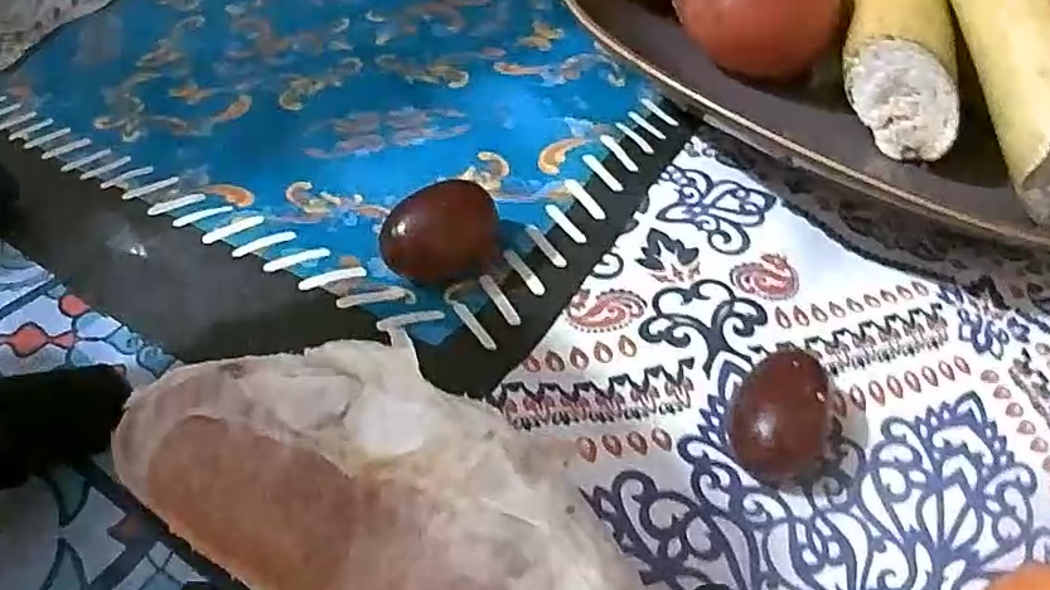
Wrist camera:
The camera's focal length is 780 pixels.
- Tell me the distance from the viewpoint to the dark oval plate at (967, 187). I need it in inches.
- 6.9 in
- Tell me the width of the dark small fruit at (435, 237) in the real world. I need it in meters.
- 0.026 m
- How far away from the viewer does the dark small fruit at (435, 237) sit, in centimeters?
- 15.8 cm
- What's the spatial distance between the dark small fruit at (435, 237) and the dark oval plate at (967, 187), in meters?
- 0.148 m
